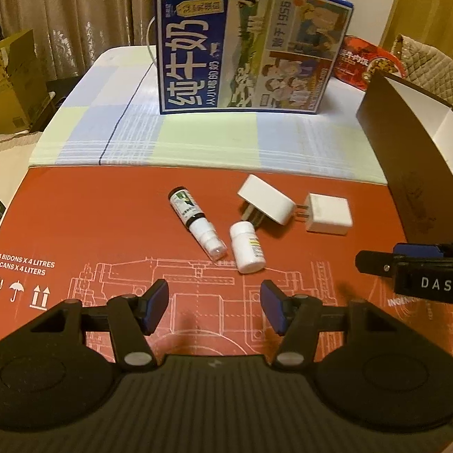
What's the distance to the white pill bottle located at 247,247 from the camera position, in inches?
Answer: Looks like 9.6 inches.
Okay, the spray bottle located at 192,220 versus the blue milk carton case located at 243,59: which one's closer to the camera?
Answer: Pretty sure it's the spray bottle.
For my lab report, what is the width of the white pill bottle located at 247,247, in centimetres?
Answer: 2.7 centimetres or so.
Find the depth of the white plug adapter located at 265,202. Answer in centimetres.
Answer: It's 25.6 centimetres away.
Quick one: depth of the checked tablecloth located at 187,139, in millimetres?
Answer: About 358 millimetres.
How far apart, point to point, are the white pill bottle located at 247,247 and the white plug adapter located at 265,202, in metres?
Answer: Around 0.049 metres, point to point.
